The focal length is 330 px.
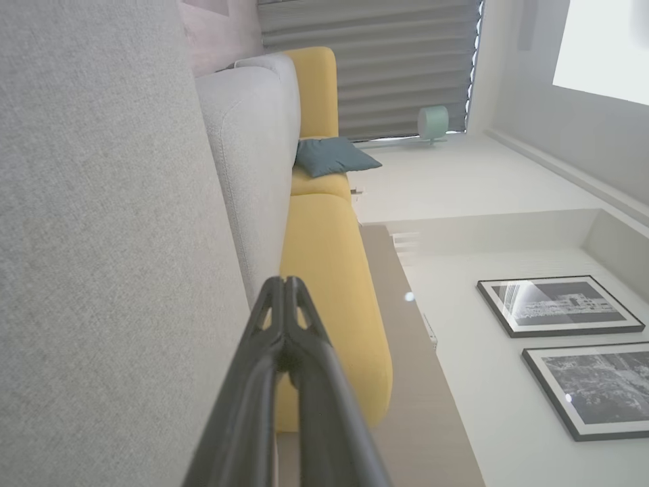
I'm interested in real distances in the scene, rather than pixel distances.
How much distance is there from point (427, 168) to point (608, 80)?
4.020 ft

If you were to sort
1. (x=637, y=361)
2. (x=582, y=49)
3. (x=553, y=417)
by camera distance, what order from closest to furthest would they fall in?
(x=553, y=417), (x=637, y=361), (x=582, y=49)

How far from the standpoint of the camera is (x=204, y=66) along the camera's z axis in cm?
148.0

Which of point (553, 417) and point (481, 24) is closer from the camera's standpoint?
point (553, 417)

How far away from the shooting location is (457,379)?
57.29 inches

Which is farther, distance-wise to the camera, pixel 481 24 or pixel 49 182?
pixel 481 24

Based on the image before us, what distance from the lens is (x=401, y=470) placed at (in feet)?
2.921

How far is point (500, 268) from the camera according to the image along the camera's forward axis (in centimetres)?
214.2

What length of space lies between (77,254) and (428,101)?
4004mm

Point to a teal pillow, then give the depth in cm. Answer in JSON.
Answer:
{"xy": [332, 156], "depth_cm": 199.8}

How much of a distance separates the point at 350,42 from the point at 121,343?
376.1 centimetres

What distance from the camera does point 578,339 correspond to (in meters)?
1.603

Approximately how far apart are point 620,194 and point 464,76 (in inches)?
78.83

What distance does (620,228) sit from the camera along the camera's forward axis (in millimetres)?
1998

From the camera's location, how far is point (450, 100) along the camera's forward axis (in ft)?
12.105

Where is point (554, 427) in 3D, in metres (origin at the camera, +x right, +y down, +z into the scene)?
(0.845, 0.681, 1.263)

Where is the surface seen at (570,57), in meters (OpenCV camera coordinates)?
(1.803, -1.368, 2.634)

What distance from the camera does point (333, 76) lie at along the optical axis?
2756mm
